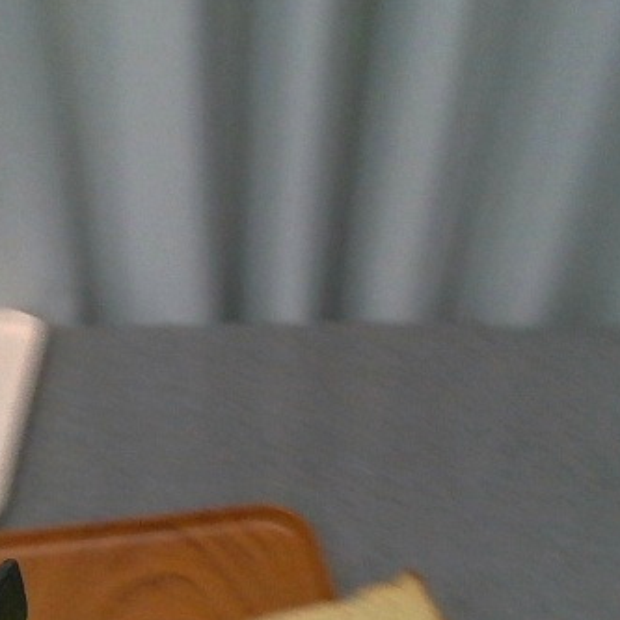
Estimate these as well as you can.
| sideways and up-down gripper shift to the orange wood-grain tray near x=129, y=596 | left by 8.0 cm / down by 22.9 cm |
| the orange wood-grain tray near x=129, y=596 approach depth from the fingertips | 23.2 cm |
